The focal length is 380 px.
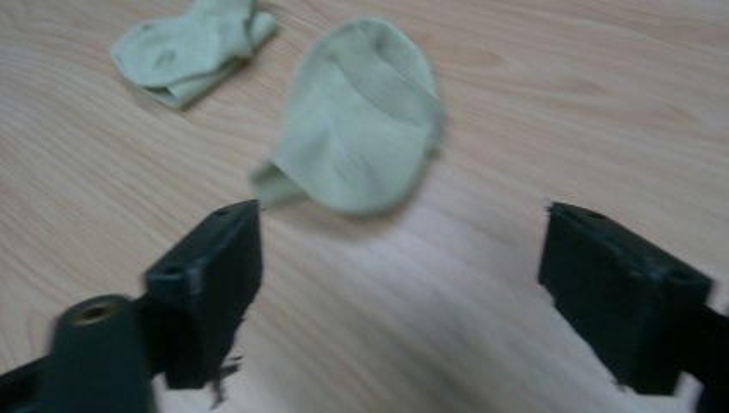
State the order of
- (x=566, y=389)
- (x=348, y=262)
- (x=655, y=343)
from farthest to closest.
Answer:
1. (x=348, y=262)
2. (x=566, y=389)
3. (x=655, y=343)

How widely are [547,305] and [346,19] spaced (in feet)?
0.64

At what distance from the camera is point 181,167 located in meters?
0.18

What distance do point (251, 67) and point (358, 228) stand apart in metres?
0.13

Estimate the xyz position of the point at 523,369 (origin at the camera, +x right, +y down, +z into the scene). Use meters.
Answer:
(0.051, 0.052, 0.119)

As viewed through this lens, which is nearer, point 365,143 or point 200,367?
point 200,367

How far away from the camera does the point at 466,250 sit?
14.3cm

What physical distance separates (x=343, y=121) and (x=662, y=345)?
13.6cm

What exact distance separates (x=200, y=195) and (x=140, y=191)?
3.2 cm

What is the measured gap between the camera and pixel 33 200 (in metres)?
0.18

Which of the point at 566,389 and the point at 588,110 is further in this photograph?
the point at 588,110

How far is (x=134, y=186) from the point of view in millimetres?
180

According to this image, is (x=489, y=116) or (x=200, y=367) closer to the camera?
(x=200, y=367)

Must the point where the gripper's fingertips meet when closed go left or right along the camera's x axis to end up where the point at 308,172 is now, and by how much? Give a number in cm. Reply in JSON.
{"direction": "left", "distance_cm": 3.2}

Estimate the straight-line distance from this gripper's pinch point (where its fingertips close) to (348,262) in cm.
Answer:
4.0

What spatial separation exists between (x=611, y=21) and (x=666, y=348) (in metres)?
0.20

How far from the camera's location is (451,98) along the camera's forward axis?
18.5 cm

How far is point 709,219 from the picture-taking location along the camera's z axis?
138 millimetres

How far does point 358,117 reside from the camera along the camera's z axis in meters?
0.17

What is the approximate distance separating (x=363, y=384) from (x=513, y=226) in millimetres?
81

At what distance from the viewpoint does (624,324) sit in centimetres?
6.9

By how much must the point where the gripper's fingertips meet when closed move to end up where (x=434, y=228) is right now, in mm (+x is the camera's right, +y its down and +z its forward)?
(19, 2, 37)

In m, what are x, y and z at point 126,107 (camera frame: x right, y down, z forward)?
(-0.136, -0.057, 0.213)

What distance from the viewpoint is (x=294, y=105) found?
0.19m

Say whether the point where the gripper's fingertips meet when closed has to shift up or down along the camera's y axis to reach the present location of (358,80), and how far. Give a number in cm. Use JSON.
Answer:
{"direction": "up", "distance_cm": 6.5}

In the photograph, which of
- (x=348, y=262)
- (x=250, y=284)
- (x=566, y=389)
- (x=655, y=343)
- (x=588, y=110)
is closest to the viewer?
(x=655, y=343)

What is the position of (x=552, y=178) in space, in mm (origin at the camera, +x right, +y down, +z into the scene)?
(78, -12, 155)
